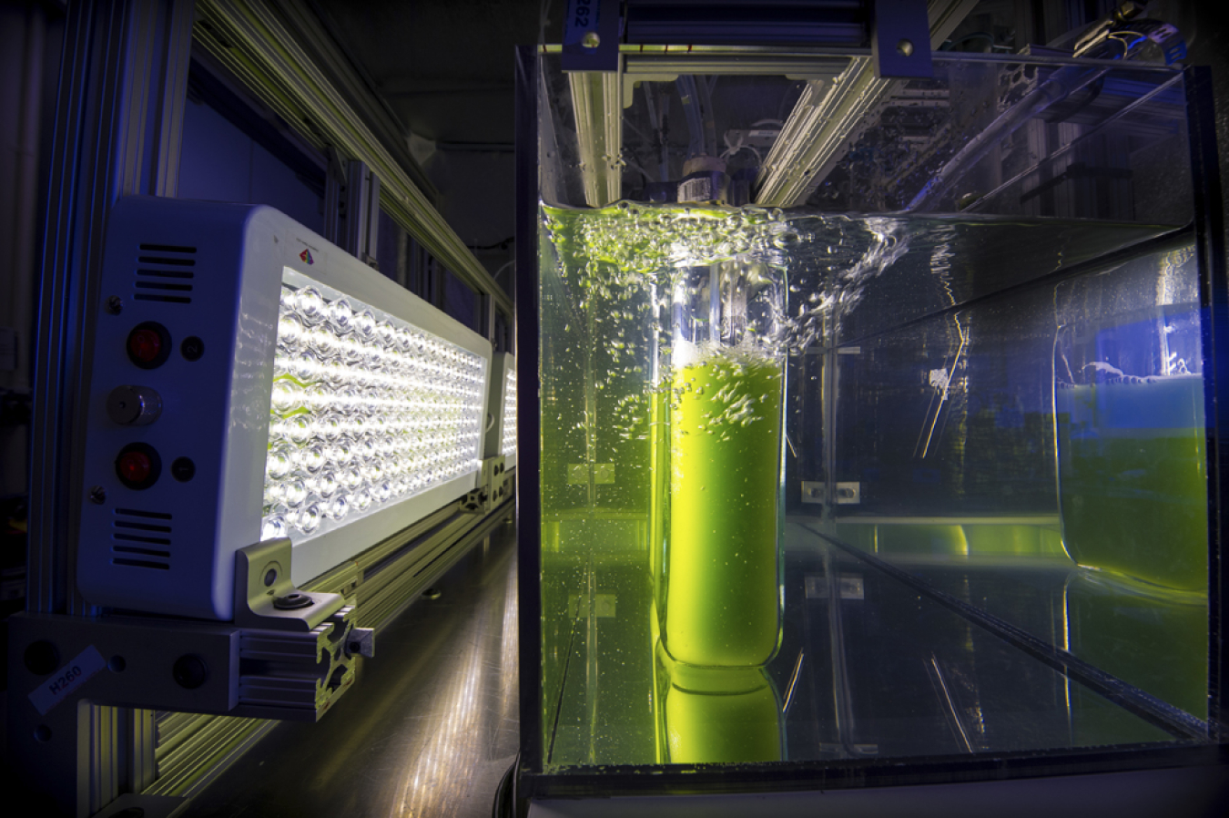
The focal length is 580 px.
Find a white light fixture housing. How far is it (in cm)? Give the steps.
Position in the image: (259, 403)
Edge pixels: (85, 488), (450, 319)
Apparent size = √((450 − 85)² + (488 − 319)²) = 402 px
Physical size ≈ 23.9 cm
Depth = focal length × physical size ÷ apparent size = 580 × 23.9 ÷ 402 = 34.5 cm
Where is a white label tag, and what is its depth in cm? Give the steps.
Position in the image: (67, 679)
Edge pixels: (35, 706), (100, 653)
Apparent size = √((100 − 35)² + (706 − 653)²) = 84 px
Physical size ≈ 5.0 cm
Depth = focal length × physical size ÷ apparent size = 580 × 5.0 ÷ 84 = 34.5 cm
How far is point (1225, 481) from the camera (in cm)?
35.6
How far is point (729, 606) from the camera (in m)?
0.392
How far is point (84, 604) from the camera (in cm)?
35.2
